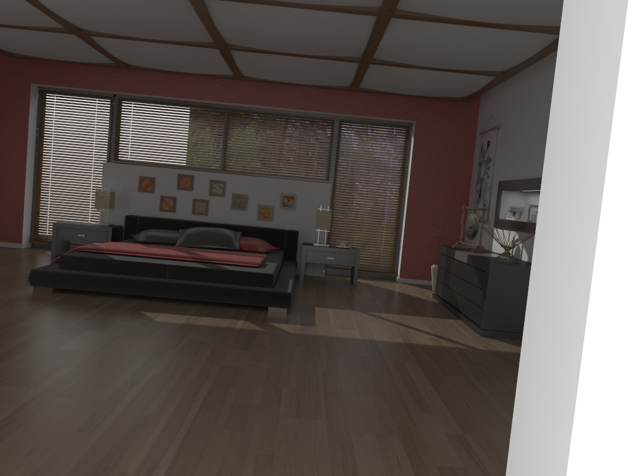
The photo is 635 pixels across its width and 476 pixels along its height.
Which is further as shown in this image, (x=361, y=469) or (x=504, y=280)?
(x=504, y=280)

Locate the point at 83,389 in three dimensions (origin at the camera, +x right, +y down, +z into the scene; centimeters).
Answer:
(-110, 71, 258)

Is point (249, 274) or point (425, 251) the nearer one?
point (249, 274)

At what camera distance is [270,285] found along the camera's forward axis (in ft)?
15.6

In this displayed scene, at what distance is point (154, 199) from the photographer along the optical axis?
6977mm

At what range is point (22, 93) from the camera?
22.8 feet

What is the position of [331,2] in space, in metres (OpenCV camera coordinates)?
(0.10, -1.65, 3.85)

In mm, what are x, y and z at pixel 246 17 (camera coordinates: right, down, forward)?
(-555, -1725, 4302)

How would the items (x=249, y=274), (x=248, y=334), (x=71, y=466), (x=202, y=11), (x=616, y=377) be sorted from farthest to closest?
(x=249, y=274)
(x=202, y=11)
(x=248, y=334)
(x=71, y=466)
(x=616, y=377)

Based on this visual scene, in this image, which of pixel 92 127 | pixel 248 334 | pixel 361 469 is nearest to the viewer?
pixel 361 469

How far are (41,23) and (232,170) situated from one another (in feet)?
9.21

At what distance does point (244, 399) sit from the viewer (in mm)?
2649

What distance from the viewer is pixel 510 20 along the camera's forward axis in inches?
151

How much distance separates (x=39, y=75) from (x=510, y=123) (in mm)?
5733

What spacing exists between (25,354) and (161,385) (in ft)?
2.85

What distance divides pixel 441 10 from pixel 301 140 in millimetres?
3675

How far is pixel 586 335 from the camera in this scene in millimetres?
748

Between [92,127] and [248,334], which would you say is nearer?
[248,334]

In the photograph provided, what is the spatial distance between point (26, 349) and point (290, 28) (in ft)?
9.86

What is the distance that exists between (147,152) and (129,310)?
137 inches

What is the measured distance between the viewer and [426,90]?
6.18 meters

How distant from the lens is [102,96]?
717 cm

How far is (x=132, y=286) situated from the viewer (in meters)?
4.59
